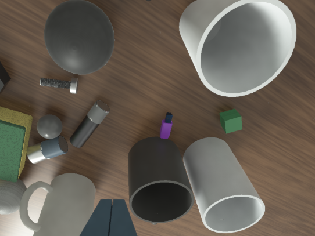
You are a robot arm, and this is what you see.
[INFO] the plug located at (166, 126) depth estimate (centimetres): 31.8
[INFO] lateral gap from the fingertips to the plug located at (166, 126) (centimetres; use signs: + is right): 5.4
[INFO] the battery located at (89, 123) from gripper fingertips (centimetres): 19.6
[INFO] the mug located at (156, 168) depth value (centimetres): 28.5
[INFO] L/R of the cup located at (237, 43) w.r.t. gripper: right
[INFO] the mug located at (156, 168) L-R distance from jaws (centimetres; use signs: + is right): 3.8
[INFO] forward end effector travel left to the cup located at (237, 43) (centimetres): 15.7
